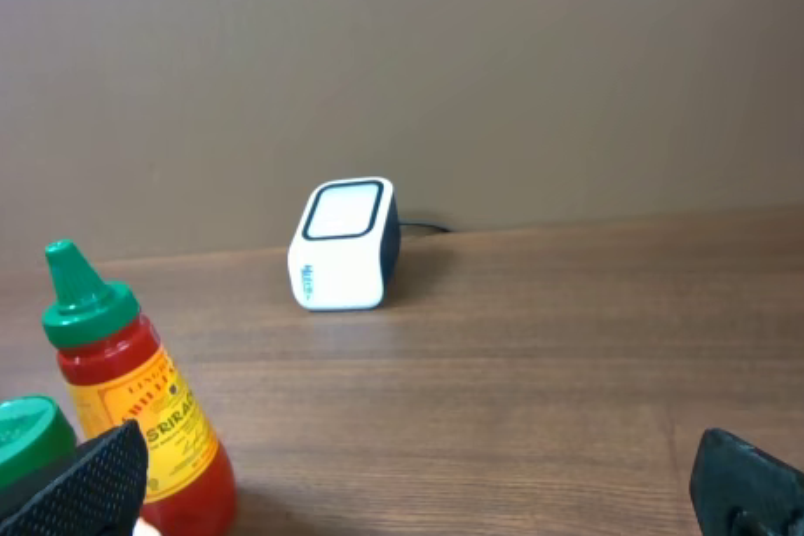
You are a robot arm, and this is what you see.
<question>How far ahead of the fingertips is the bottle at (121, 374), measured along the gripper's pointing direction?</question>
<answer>Something like 142 mm.</answer>
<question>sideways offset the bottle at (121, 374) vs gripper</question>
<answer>Something like 140 mm left.</answer>
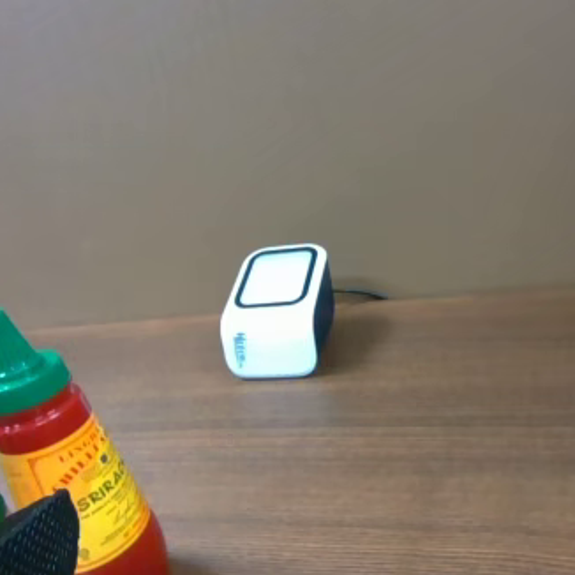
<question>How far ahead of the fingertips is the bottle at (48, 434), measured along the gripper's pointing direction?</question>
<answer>Something like 142 mm.</answer>
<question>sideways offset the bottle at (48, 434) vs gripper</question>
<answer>Something like 141 mm left.</answer>
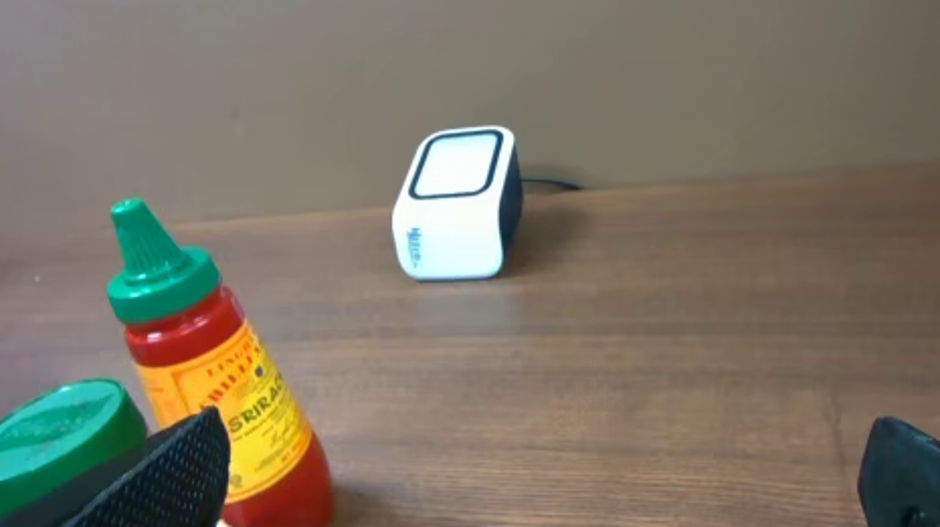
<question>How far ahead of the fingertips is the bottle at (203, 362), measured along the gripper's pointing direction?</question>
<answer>Something like 141 mm.</answer>
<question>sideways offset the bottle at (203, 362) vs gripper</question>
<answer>Something like 139 mm left.</answer>
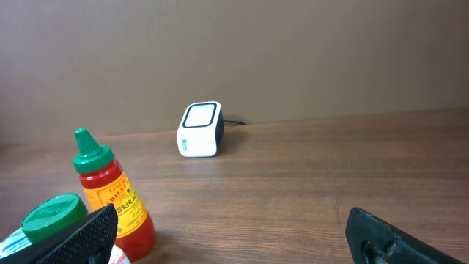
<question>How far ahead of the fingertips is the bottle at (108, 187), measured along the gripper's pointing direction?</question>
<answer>Something like 141 mm.</answer>
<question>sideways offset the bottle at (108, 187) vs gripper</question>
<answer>Something like 139 mm left.</answer>
